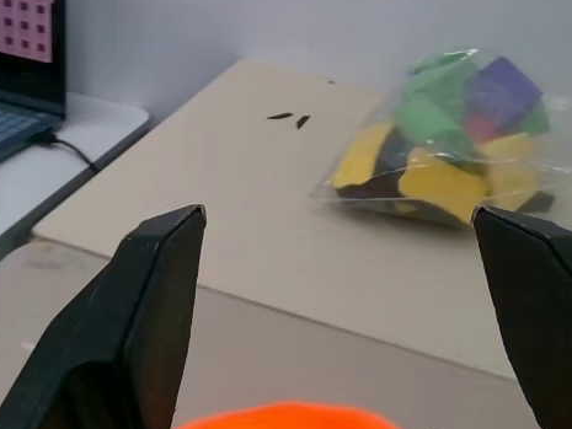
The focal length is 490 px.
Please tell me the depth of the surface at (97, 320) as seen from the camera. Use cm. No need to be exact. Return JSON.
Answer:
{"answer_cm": 7}
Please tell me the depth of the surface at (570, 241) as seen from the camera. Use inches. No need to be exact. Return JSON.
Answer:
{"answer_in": 3}
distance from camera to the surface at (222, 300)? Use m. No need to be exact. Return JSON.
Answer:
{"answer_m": 0.28}
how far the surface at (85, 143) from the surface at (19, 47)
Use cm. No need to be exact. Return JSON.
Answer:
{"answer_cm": 14}
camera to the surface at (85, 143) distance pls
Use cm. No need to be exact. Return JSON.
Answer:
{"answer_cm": 55}
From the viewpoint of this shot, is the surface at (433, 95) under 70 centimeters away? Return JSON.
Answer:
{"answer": true}
